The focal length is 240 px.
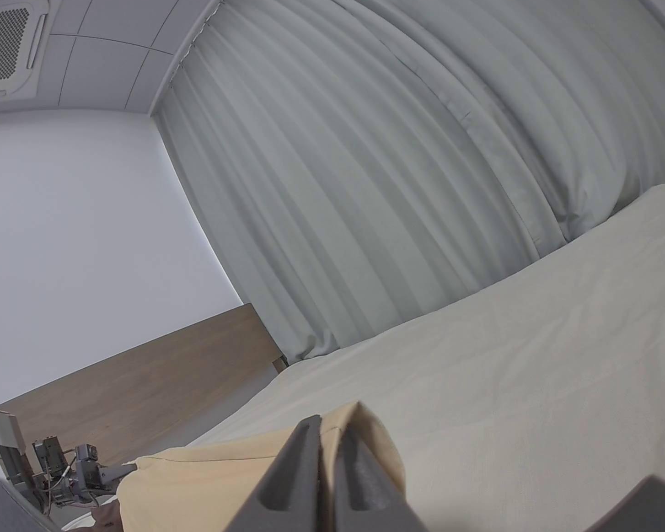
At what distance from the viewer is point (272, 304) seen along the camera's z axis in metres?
1.32

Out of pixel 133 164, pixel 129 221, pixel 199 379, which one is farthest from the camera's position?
pixel 133 164

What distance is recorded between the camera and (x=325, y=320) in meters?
1.21

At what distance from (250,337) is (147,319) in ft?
1.90

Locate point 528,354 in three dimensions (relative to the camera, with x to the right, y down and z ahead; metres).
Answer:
(0.328, 0.136, 0.310)

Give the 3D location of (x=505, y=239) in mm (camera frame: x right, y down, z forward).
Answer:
(655, -117, 794)

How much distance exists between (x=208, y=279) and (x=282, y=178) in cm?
77.6

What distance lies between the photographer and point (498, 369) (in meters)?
0.33

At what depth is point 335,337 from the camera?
3.911ft

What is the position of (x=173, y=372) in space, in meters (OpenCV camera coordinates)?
(-0.736, 0.475, 0.890)

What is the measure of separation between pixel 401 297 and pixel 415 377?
55.8 cm

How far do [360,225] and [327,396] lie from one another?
0.71 metres

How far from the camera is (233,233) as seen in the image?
137.6cm

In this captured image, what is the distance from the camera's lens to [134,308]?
0.96 metres

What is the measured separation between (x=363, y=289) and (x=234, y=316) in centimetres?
77.6

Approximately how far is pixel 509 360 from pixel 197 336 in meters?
1.27

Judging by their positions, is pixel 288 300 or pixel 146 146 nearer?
pixel 288 300

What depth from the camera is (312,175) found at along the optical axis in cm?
112.4

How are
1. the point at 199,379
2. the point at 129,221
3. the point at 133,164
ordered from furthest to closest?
the point at 133,164 > the point at 129,221 > the point at 199,379

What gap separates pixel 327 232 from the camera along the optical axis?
1105 millimetres

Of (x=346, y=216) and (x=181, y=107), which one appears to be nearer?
(x=346, y=216)

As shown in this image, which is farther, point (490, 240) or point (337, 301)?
point (337, 301)

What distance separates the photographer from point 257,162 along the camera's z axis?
125.4 centimetres
